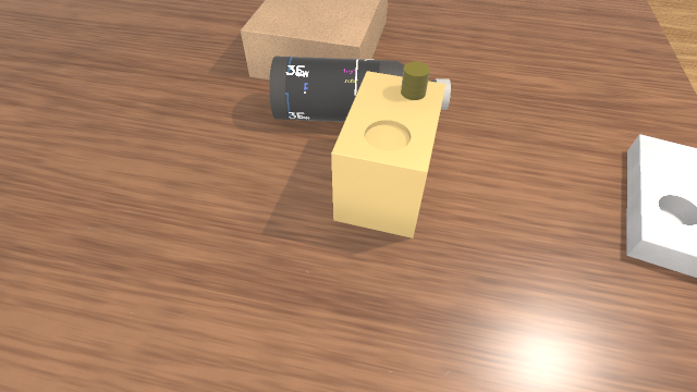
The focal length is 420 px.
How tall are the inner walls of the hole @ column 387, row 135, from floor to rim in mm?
4
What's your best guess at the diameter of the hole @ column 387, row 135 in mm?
34
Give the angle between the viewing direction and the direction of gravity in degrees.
40
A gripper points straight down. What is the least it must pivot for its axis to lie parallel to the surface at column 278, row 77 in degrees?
54
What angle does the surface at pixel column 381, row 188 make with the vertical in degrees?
0
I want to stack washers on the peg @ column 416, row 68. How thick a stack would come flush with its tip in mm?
22
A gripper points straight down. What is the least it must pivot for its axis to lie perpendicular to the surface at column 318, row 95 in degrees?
64
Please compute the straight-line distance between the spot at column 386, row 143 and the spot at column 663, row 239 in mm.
222
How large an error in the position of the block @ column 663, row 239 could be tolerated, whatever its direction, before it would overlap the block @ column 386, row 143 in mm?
166
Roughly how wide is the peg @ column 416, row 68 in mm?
20
